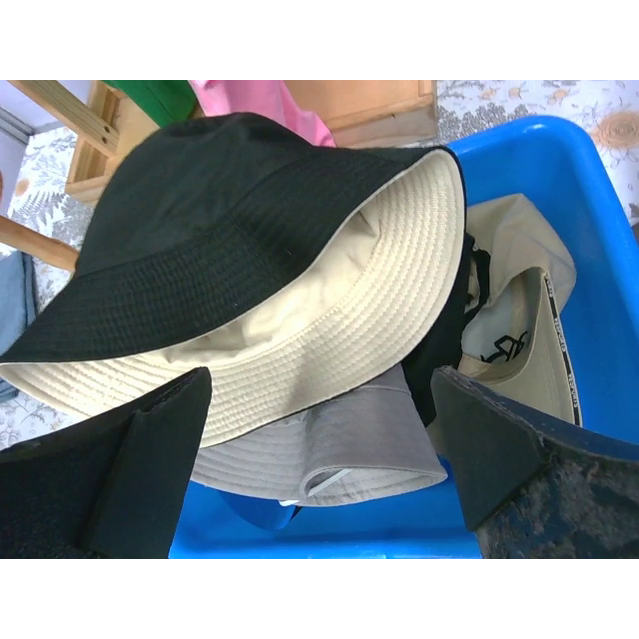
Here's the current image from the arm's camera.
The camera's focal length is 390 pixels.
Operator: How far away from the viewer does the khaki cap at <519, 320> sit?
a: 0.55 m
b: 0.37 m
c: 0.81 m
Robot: b
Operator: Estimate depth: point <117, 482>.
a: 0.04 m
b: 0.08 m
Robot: b
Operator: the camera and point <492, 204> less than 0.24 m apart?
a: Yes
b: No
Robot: b
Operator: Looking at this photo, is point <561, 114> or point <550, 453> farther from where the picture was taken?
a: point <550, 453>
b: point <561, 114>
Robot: b
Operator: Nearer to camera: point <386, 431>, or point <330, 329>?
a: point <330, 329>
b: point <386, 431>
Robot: b
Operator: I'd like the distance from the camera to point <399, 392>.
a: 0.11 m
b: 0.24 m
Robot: b
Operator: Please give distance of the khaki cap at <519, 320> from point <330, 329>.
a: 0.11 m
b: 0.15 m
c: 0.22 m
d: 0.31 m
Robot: c
